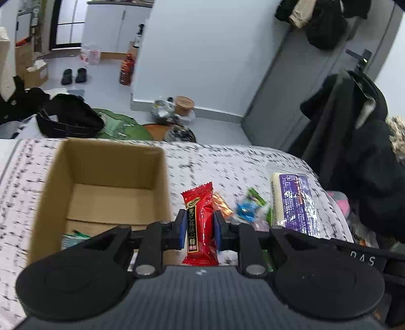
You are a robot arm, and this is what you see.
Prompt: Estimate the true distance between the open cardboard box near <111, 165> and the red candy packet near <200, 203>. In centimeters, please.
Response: Around 18.0 cm.

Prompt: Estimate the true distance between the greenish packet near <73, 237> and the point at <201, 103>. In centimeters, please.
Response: Around 135.5 cm.

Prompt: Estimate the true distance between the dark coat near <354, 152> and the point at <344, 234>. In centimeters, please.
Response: Around 22.5 cm.

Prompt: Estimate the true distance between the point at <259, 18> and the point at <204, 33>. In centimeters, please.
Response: Around 40.3 cm.

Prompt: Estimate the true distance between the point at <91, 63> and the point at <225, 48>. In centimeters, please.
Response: Around 154.0 cm.

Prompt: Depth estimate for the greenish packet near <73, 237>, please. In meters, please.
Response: Approximately 0.194 m.

